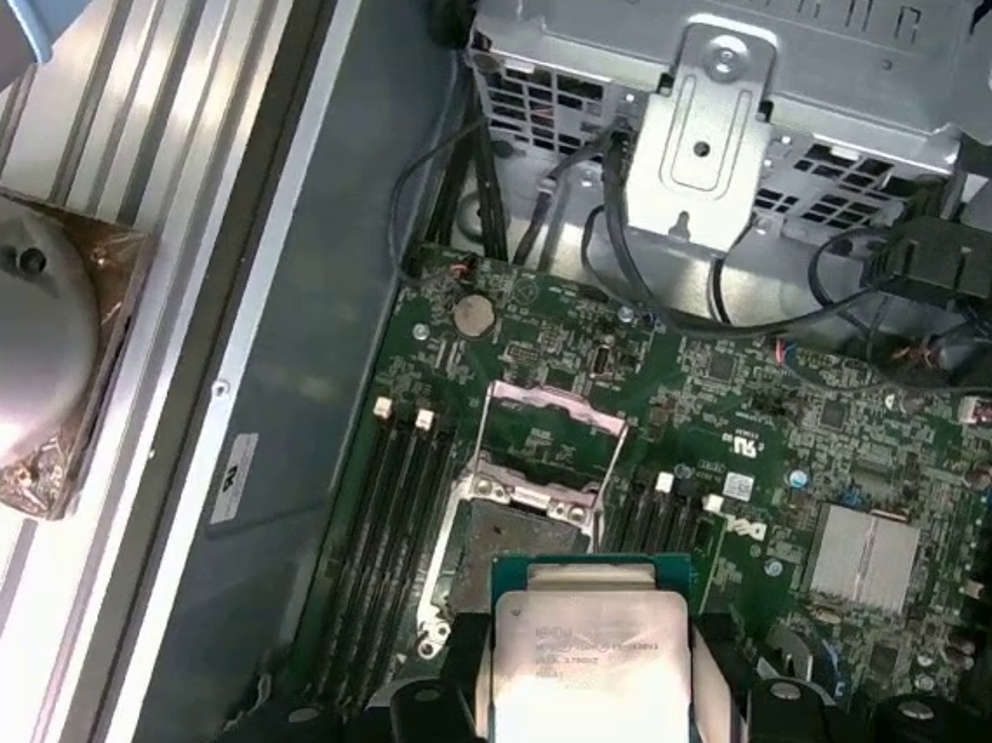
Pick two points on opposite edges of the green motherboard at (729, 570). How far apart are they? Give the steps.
True span ≈ 30.2 cm
Edges: (348, 463), (956, 634)
Span in the image = √((956 - 348)² + (634 - 463)²) = 632 px
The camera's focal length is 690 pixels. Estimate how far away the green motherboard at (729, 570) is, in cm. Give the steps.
Depth = focal length · true span / span in the image = 690 · 30.2 / 632 = 33.0 cm
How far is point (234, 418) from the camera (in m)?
0.19
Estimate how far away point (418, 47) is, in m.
0.28
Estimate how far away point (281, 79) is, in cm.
19.4
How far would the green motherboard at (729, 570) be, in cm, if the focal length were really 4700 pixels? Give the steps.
Depth = focal length · true span / span in the image = 4700 · 30.2 / 632 = 224.6 cm
